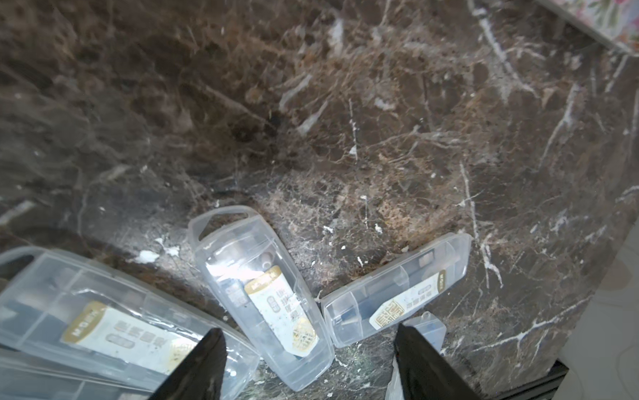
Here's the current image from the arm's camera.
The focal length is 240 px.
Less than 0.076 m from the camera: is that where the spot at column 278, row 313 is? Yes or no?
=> no
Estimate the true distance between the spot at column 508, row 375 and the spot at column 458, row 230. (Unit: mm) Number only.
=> 308
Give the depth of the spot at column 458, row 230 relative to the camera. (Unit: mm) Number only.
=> 218
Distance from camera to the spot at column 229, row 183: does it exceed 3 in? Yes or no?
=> yes
